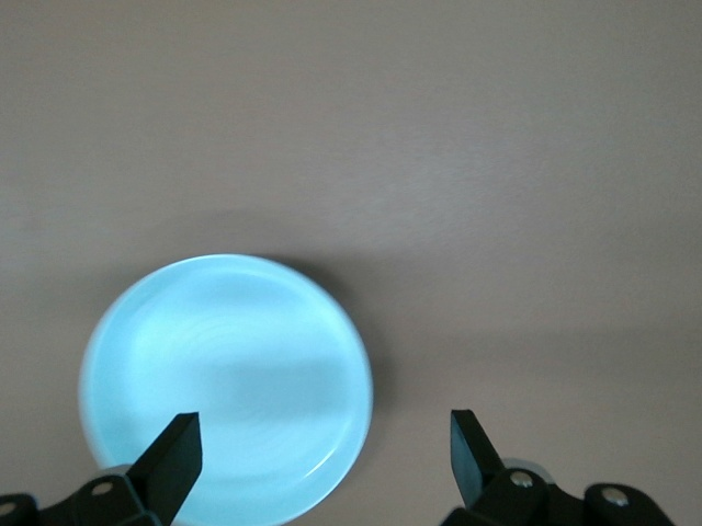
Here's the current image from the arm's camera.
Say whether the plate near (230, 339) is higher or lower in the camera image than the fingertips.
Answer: higher
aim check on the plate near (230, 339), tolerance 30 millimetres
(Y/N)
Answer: N
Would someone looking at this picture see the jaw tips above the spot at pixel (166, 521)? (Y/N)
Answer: Y
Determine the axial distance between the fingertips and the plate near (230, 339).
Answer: 5.0 inches
